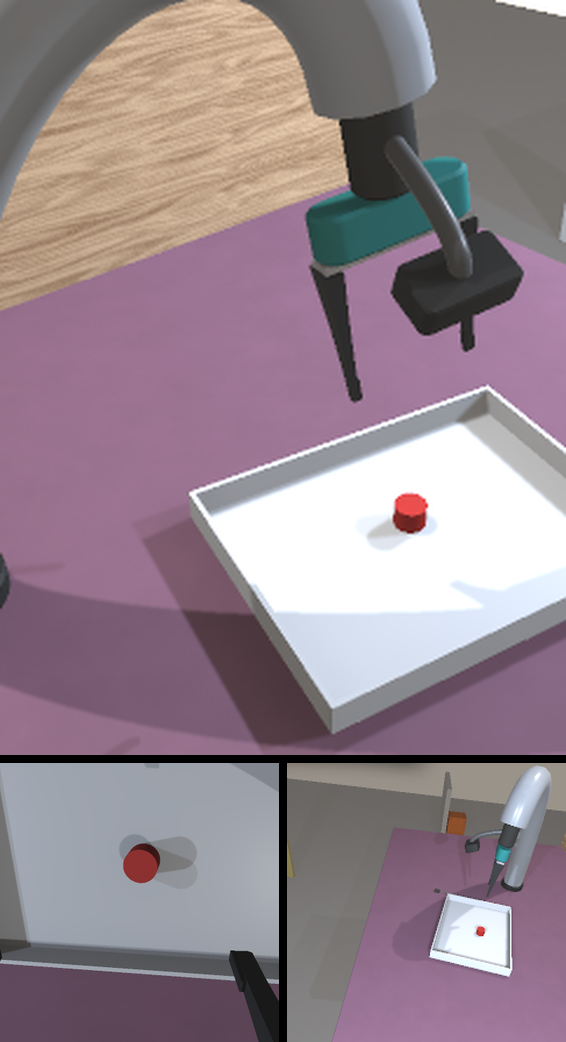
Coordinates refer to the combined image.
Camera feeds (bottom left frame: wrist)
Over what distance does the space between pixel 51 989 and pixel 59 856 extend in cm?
14.7

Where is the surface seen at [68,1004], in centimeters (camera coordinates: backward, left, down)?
(-36.4, 7.5, 10.8)

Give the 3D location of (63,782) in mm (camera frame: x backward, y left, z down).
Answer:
(-269, 59, -93)

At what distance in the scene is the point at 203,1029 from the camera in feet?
1.143

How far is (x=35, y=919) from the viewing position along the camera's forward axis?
1.063 feet

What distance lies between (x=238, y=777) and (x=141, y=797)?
0.074 meters

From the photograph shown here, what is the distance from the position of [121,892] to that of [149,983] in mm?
100

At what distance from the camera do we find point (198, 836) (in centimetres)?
26.7

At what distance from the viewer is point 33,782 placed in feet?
0.894

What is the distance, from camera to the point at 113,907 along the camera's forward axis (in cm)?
30.5

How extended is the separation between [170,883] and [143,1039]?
0.184 meters

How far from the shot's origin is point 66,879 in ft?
0.991

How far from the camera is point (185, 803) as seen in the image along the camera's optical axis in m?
0.259

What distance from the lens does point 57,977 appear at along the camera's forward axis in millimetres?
352
